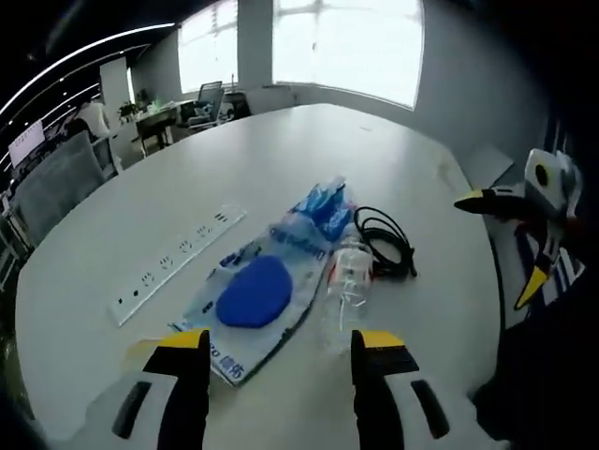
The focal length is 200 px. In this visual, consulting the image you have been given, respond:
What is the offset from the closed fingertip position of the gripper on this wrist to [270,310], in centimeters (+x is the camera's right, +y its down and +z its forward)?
(-2.1, 3.7, 10.3)

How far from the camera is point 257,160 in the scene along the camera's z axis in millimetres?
512

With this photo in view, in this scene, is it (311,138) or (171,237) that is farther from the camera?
(311,138)

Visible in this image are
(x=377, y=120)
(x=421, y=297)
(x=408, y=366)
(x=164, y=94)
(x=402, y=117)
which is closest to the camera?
(x=408, y=366)

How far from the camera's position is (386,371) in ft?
0.205

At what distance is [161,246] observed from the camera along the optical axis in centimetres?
31.4

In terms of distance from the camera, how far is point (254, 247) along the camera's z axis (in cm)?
29.1

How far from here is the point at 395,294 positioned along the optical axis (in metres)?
0.249

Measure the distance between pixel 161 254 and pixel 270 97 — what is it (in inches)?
58.79

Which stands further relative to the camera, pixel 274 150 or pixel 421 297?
pixel 274 150

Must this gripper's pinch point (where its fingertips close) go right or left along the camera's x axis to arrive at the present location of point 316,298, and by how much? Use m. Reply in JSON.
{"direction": "right", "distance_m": 0.038}

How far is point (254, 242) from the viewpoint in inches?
11.75

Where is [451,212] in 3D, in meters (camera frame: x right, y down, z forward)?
(0.416, -0.066, 0.385)

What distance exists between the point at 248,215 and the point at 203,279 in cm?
14.7

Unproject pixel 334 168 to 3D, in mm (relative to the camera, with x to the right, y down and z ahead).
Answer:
(114, -179, 483)

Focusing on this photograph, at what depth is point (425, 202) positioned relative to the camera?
405 mm

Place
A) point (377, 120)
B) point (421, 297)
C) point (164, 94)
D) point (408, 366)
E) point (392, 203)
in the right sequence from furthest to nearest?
point (164, 94) → point (377, 120) → point (392, 203) → point (421, 297) → point (408, 366)

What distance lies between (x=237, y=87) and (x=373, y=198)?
3.050m

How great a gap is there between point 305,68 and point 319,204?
2.389m

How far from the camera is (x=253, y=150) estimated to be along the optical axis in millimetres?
563

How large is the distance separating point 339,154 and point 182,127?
2459 mm

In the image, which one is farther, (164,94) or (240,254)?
(164,94)

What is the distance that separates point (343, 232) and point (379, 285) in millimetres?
97

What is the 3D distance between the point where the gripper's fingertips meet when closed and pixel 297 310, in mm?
114

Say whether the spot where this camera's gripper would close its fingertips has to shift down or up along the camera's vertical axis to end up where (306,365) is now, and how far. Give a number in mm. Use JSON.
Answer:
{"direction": "down", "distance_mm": 95}

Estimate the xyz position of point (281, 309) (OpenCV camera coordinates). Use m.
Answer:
(-0.011, 0.087, 0.230)

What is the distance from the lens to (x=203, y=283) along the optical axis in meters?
0.264
